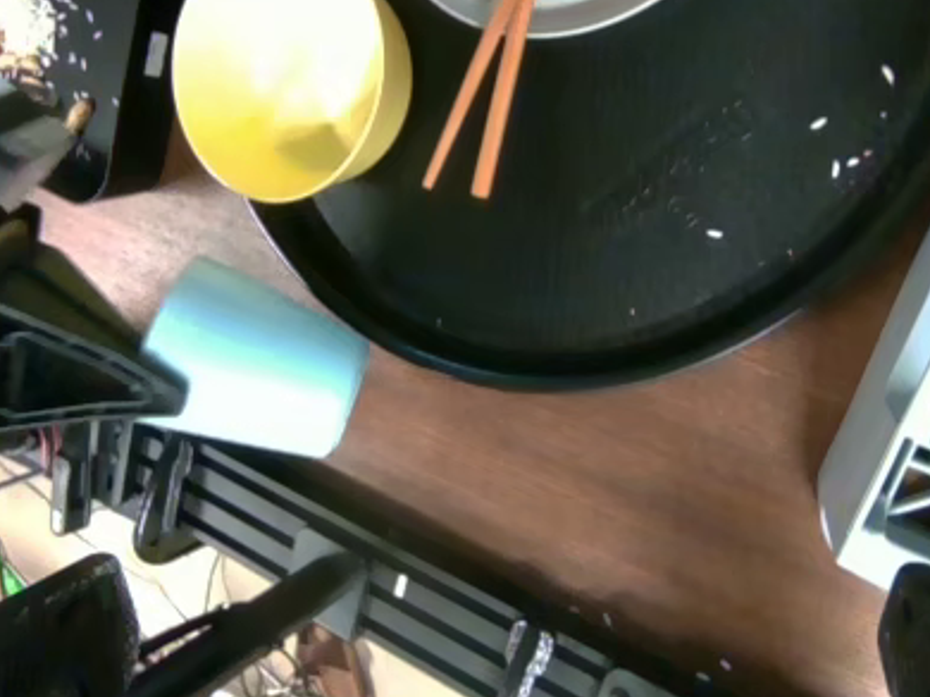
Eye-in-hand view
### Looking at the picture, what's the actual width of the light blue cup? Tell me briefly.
Roughly 95 millimetres.

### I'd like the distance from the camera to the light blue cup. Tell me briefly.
It's roughly 341 millimetres from the lens.

